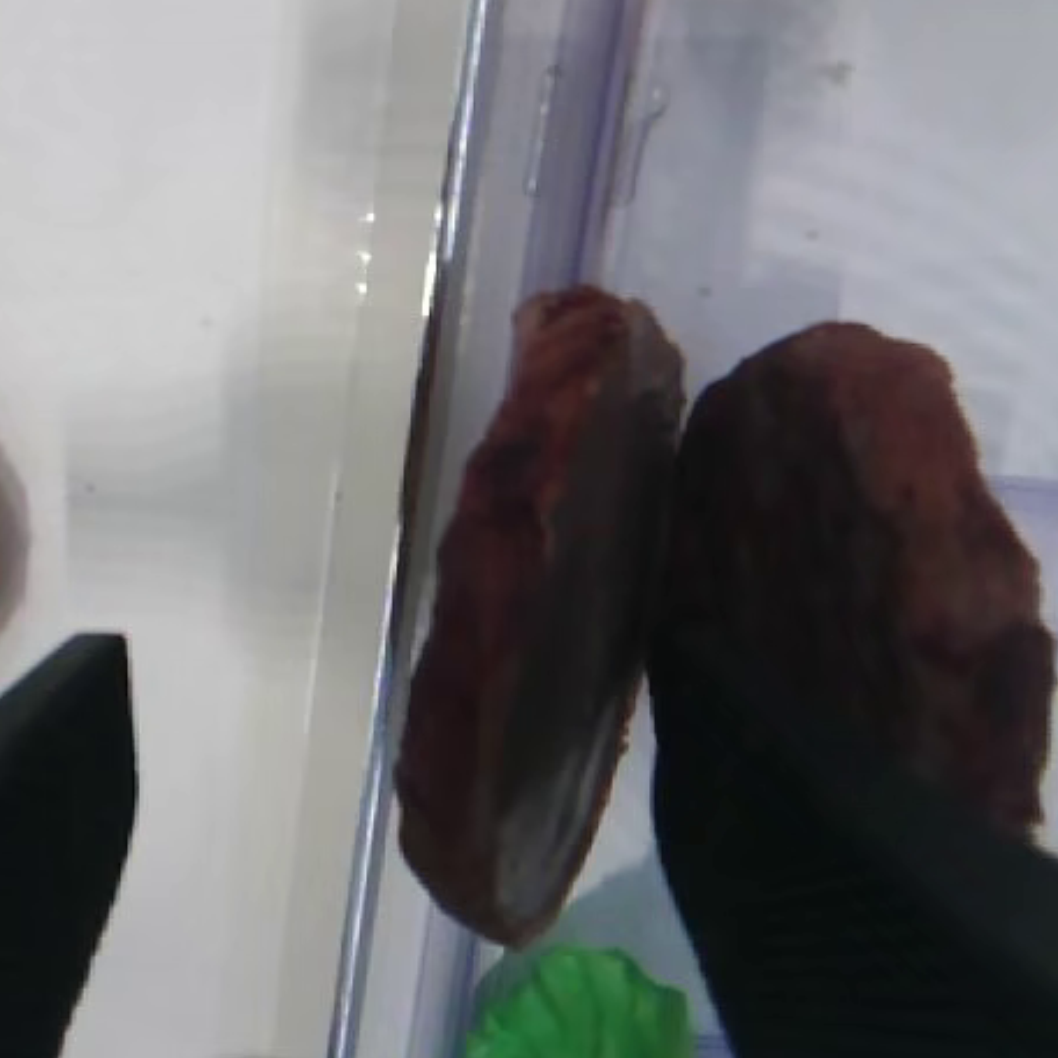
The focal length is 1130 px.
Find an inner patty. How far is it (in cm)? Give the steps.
Location: (546, 741)
Opposite edges: (472, 932), (606, 294)
Size in the image = √((606 - 472)² + (932 - 294)²) = 652 px
True size ≈ 7.7 cm
Distance = focal length · true size / size in the image = 1130 · 7.7 / 652 = 13.3 cm
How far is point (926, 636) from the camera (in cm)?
11.7
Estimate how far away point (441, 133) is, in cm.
18.7
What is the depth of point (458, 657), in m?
0.12
